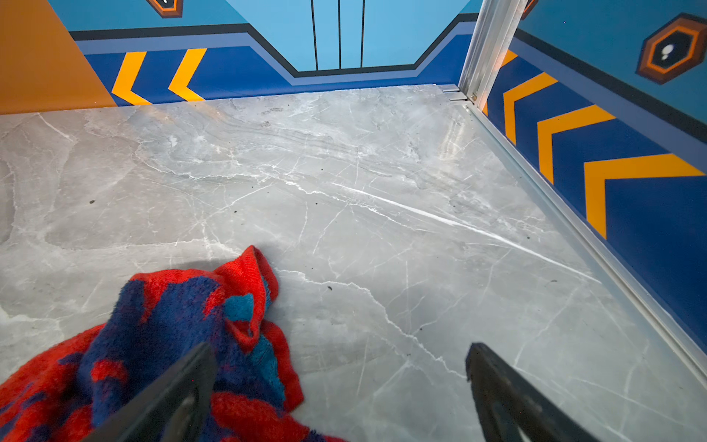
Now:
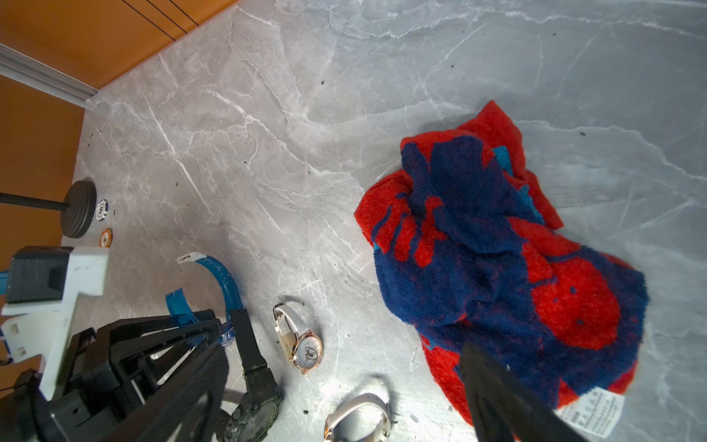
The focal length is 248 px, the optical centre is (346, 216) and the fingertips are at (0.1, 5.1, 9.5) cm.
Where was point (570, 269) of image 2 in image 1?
out of view
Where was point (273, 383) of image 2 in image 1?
out of view
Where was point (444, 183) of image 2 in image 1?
[158, 339]
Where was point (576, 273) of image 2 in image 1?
out of view
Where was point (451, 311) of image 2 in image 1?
out of view
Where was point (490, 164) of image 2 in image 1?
[210, 314]
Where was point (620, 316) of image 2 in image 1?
out of view
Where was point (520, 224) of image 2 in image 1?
[228, 404]
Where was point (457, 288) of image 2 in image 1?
out of view
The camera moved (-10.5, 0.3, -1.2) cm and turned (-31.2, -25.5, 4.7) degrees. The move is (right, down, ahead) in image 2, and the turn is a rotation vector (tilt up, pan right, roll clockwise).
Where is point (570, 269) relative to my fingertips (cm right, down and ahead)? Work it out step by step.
Match in image 1: out of view, so can't triangulate
Depth ≈ 16.5 cm
Right of the camera ≈ 15.0 cm
Down from the camera ≈ 3.3 cm
From the fingertips = (right, down, depth) - fingertips = (15.0, 3.3, 16.5) - (0.1, 5.1, 9.5) = (14.9, -1.8, 7.0) cm
Between the fingers? no
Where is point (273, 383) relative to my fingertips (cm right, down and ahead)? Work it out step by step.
Match in image 1: out of view, so can't triangulate
Depth ≈ 25.0 cm
Right of the camera ≈ -7.3 cm
Down from the camera ≈ 15.8 cm
From the fingertips = (right, down, depth) - fingertips = (-7.3, 15.8, 25.0) - (0.1, 5.1, 9.5) = (-7.4, 10.7, 15.5) cm
Between the fingers? no
